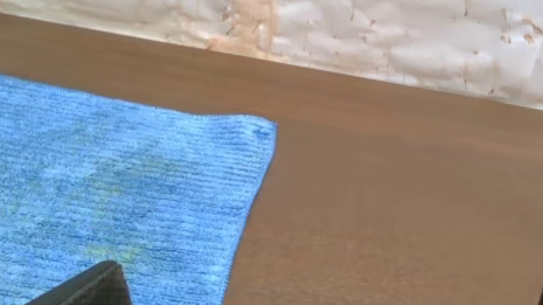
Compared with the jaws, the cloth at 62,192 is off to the left.
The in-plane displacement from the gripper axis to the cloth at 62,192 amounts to 21.3 cm left and 12.2 cm down.
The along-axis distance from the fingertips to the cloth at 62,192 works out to 19.3 cm.
